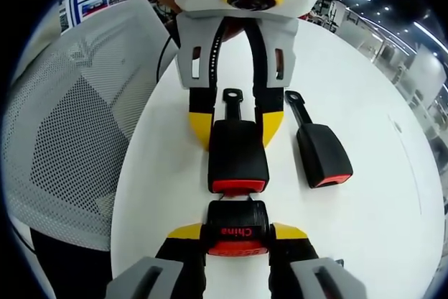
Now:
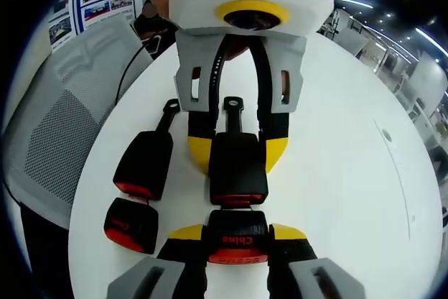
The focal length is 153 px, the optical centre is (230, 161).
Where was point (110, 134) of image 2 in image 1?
[159, 123]
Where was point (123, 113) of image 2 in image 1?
[169, 100]
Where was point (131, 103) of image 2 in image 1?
[175, 89]
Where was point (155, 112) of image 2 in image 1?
hidden
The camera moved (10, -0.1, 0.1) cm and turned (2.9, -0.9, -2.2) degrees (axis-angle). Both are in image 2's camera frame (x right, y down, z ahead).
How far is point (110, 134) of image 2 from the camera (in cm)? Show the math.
Match in image 1: (159, 123)
Lens distortion: too large to triangulate
Depth by eye ≈ 18.1 cm
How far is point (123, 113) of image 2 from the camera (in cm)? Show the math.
Match in image 1: (169, 100)
Lens distortion: too large to triangulate
Depth by eye ≈ 20.5 cm
